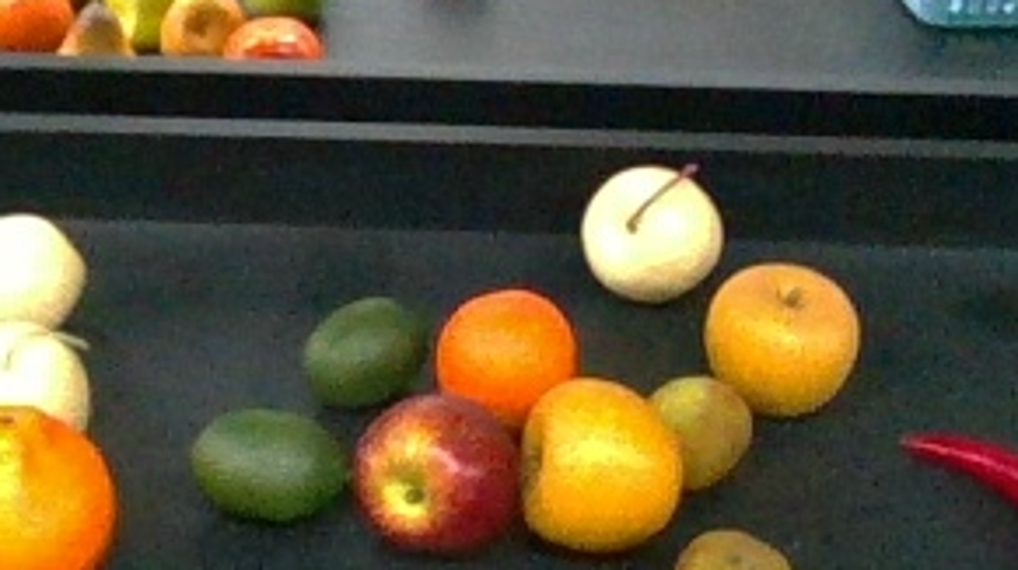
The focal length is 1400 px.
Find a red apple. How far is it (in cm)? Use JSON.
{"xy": [439, 470], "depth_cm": 67.7}
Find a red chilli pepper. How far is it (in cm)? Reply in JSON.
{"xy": [1005, 484], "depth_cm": 74.5}
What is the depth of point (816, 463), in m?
0.772
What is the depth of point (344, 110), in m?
1.103
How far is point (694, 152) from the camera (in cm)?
97.4
